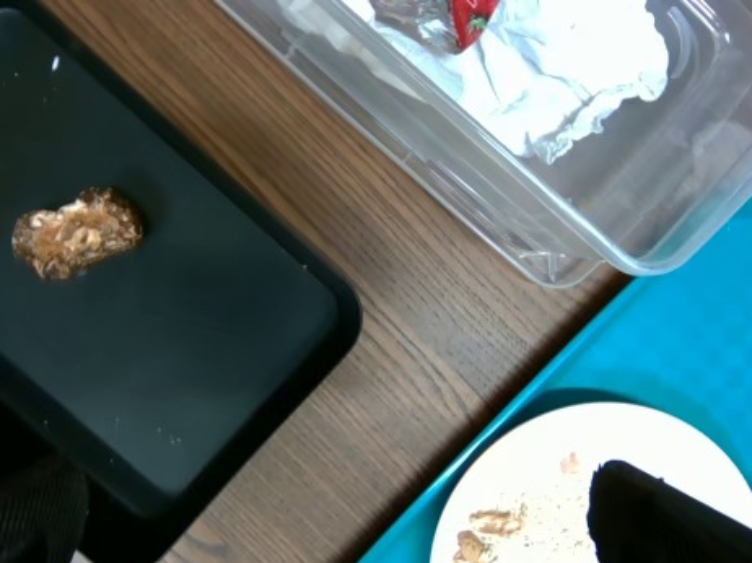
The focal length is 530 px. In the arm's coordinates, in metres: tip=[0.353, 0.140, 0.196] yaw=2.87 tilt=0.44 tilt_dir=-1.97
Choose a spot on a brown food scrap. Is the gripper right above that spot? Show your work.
Brown food scrap: at (69, 238)
Going straight down, the gripper lands at: (316, 347)
Gap right in the picture ≈ -0.129 m
Gap up in the picture ≈ 0.057 m
Picture right, in the arm's axes = (cos(yaw), sin(yaw)) = (cos(2.87), sin(2.87)) = (-0.963, 0.268)
Picture up, in the arm's axes = (-sin(yaw), cos(yaw)) = (-0.268, -0.963)
Move = gap right × picture right + gap up × picture up = -0.129 × (-0.963, 0.268) + 0.057 × (-0.268, -0.963) = (0.109, -0.089) m
Goal = tip + move = (0.353, 0.140) + (0.109, -0.089) = (0.462, 0.051) m
Length of the move = √(0.109² + (-0.089)²) = 0.141 m
Lined up (within 0.02 m)? 0.141 ≥ 0.02, so no
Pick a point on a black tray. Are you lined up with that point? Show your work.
Black tray: at (137, 366)
Going straight down, the gripper lands at: (316, 347)
Gap right in the picture ≈ -0.100 m
Gap up in the picture ≈ -0.012 m
Picture right, in the arm's axes = (cos(yaw), sin(yaw)) = (cos(2.87), sin(2.87)) = (-0.963, 0.268)
Picture up, in the arm's axes = (-sin(yaw), cos(yaw)) = (-0.268, -0.963)
Move = gap right × picture right + gap up × picture up = -0.100 × (-0.963, 0.268) + (-0.012) × (-0.268, -0.963) = (0.100, -0.015) m
Goal = tip + move = (0.353, 0.140) + (0.100, -0.015) = (0.453, 0.125) m
Length of the move = √(0.100² + (-0.015)²) = 0.101 m
Lined up (within 0.02 m)? 0.101 ≥ 0.02, so no
